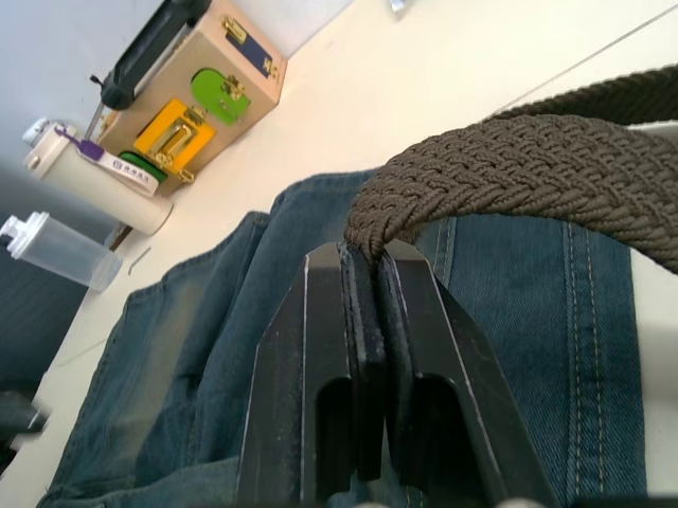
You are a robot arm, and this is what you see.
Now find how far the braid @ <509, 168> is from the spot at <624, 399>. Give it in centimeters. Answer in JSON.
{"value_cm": 11.1}
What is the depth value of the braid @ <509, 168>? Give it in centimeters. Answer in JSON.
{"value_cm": 7.5}
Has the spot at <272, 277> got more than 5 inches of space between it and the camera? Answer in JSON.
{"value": true}
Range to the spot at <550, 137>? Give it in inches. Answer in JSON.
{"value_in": 3.0}
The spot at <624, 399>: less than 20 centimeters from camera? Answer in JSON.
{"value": true}
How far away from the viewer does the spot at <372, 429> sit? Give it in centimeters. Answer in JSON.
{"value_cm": 6.1}
